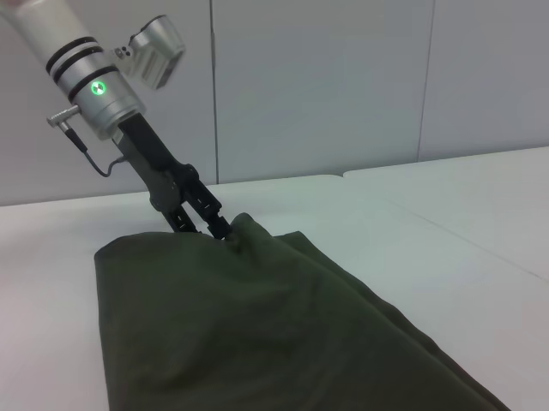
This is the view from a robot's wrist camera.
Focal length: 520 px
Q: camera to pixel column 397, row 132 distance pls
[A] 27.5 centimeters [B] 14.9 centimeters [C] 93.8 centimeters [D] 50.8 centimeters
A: [C] 93.8 centimeters
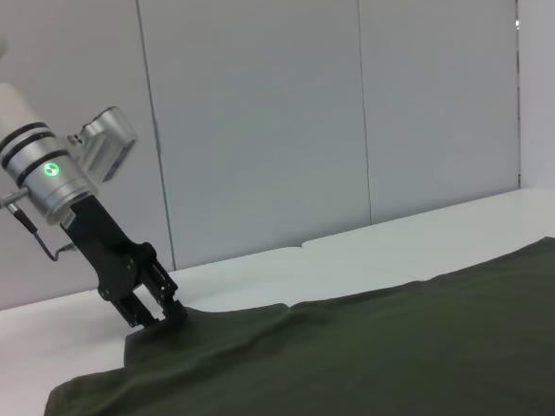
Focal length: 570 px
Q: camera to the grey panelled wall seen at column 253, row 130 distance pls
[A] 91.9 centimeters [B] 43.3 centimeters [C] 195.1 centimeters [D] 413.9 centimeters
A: [A] 91.9 centimeters
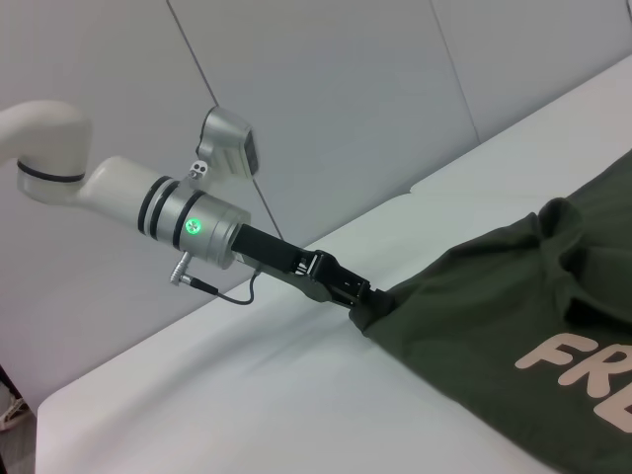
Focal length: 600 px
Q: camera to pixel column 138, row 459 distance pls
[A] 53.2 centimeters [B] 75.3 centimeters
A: [A] 53.2 centimeters
